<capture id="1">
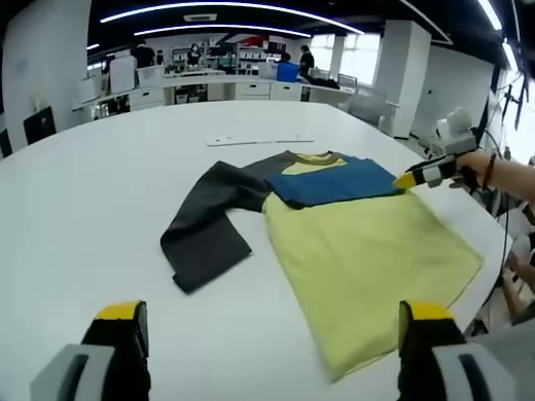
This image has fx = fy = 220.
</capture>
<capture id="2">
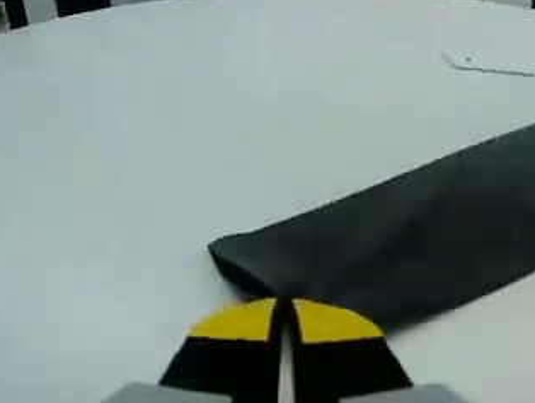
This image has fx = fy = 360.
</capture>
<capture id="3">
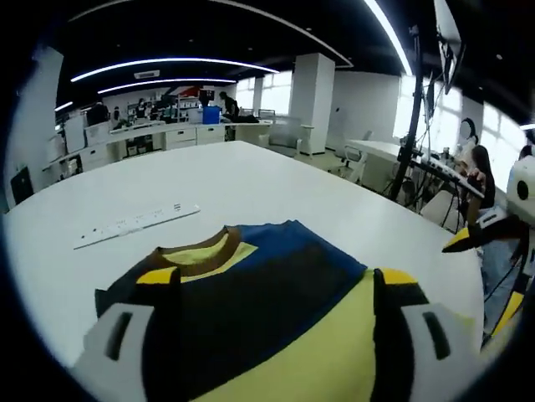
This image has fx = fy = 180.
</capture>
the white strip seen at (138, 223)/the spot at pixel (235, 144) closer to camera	The white strip seen at (138, 223).
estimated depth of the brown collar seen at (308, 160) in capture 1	0.47 m.
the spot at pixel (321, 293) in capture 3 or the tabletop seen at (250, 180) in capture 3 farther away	The tabletop seen at (250, 180) in capture 3.
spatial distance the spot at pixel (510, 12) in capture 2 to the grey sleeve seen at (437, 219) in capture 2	0.85 m.
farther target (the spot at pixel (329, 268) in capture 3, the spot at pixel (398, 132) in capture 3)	The spot at pixel (398, 132) in capture 3.
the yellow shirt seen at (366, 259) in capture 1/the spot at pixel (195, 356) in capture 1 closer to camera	The spot at pixel (195, 356) in capture 1.
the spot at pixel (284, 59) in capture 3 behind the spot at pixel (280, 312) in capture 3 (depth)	3.63 m.
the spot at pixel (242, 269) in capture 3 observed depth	0.20 m.
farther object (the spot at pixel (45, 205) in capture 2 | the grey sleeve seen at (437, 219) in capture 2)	The spot at pixel (45, 205) in capture 2.
